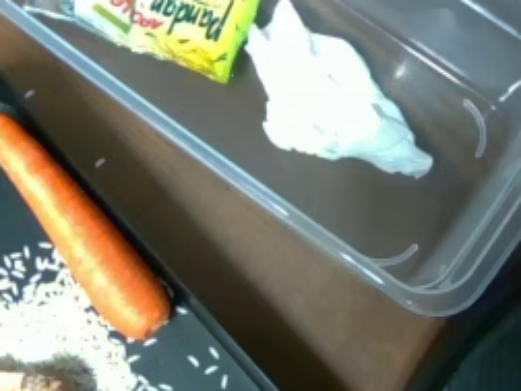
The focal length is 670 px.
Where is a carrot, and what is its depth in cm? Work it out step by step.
Position in the image: (114, 276)
Edge pixels: (50, 239), (94, 205)
Span in the image = sqrt((94 - 50)^2 + (239 - 205)^2) = 56 px
Real span: about 2.7 cm
Depth = focal length * real span / span in the image = 670 * 2.7 / 56 = 32.3 cm
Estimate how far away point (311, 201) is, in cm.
34.1
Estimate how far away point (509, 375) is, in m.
0.310
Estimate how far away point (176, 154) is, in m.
0.354
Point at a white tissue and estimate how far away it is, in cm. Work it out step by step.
Position in the image: (335, 118)
Edge pixels: (275, 143), (368, 75)
Span in the image = sqrt((368 - 275)^2 + (143 - 75)^2) = 115 px
Real span: about 5.7 cm
Depth = focal length * real span / span in the image = 670 * 5.7 / 115 = 33.2 cm
